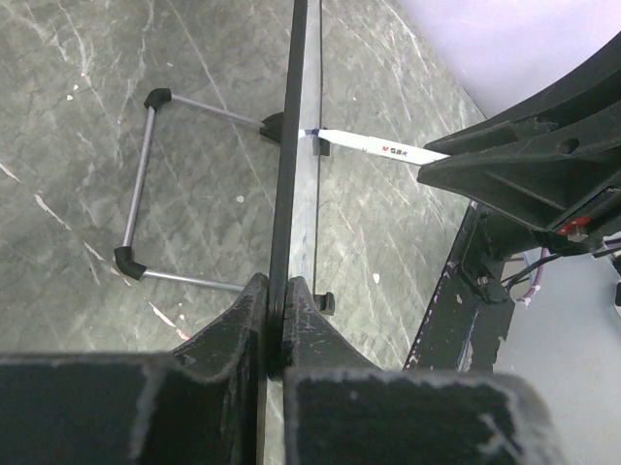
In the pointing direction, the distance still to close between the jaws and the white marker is 11.0 cm.
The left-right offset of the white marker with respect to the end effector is 5.7 cm to the right.
